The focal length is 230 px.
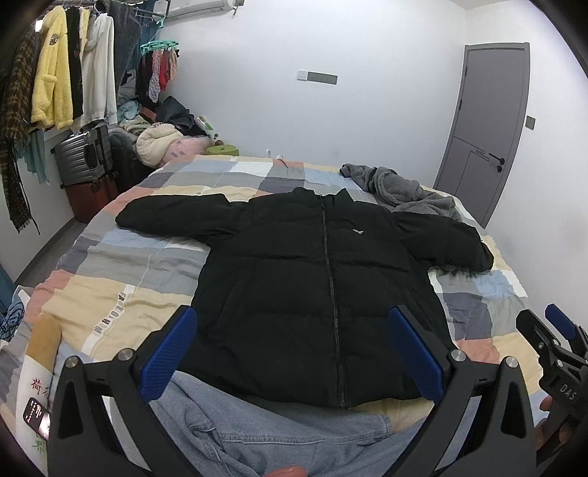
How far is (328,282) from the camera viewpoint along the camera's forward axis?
471 millimetres

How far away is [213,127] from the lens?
1.868 m

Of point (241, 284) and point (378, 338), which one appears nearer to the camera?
point (378, 338)

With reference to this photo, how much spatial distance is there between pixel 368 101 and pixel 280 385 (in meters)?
2.093

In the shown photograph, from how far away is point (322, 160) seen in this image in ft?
6.639

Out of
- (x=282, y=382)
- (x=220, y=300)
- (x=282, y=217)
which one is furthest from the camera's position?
(x=282, y=217)

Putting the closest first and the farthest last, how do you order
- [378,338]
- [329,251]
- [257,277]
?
[378,338], [257,277], [329,251]

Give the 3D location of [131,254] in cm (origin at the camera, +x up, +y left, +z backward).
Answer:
(-3.4, 44.1, -51.0)

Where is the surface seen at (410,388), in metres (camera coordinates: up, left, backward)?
(-0.240, -0.194, -0.275)

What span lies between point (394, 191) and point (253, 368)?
836 mm

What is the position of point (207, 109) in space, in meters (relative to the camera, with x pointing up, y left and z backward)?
(1.242, 0.786, -1.750)

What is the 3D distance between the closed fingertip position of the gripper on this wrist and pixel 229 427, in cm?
21.0

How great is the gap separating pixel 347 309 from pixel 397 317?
32.4cm

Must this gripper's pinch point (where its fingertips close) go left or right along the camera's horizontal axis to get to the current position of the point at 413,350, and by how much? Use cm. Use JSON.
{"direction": "right", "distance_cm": 5.2}

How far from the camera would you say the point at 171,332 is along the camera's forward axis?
8.2 centimetres

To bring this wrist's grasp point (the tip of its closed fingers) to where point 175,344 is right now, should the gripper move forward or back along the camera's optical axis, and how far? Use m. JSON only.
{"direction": "back", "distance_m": 0.048}

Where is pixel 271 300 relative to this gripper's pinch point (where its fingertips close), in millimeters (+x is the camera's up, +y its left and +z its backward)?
(-75, 37, -284)

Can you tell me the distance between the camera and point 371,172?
95.8 cm

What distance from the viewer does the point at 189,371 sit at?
275 mm

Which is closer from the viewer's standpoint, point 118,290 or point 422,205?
point 118,290

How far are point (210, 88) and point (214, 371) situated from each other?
218.0 cm

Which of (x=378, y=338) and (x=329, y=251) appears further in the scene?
(x=329, y=251)

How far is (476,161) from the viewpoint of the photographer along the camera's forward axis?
51.41 inches

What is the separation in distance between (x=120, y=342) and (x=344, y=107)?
2107 mm

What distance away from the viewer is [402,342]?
0.089 m

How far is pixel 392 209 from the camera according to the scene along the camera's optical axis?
80.5 cm

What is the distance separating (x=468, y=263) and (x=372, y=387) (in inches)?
21.73
